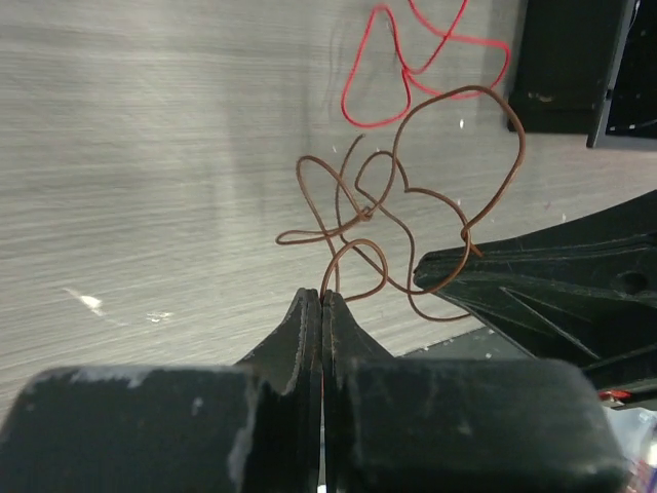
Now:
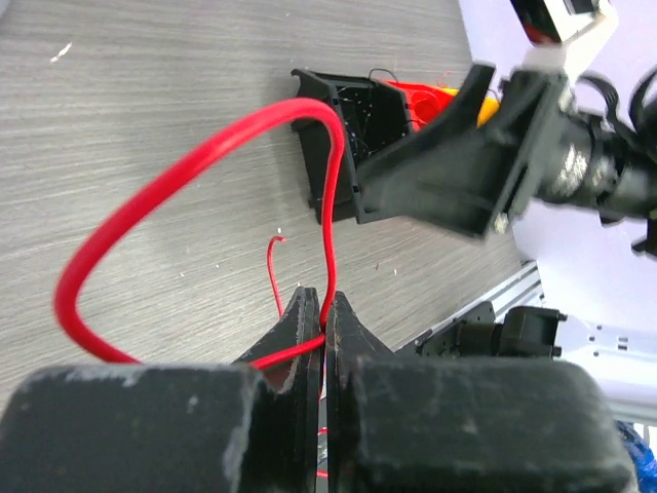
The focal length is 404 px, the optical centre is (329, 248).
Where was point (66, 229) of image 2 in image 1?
[207, 38]
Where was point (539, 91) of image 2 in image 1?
out of view
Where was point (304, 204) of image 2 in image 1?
[500, 97]
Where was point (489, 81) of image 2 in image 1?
out of view
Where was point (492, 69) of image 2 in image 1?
out of view
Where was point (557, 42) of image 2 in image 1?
out of view
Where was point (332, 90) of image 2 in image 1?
out of view
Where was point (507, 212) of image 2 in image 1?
out of view
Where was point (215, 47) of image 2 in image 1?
out of view
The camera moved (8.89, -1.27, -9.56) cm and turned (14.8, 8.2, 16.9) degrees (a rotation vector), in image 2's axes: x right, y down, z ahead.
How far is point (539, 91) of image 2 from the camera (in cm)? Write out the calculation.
In image 1: out of view, so can't triangulate
Depth ≈ 21.1 cm
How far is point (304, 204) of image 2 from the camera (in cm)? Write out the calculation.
In image 1: (500, 97)
Lens distortion: small
Without the rotation = (500, 97) rotated by (-14.8, -8.2, -16.9) degrees = (396, 180)
Shift in x = 396 − 304 = 92 px
Pixels from centre = 396 − 329 = 67 px
Depth = (focal length × move right − pixels from centre × move ahead) ÷ shift = (404 × 8.89 − 67 × (-9.56)) ÷ 92 = (3591.56 − (-640.52)) ÷ 92 = 4232.08 ÷ 92 = 46.0 cm
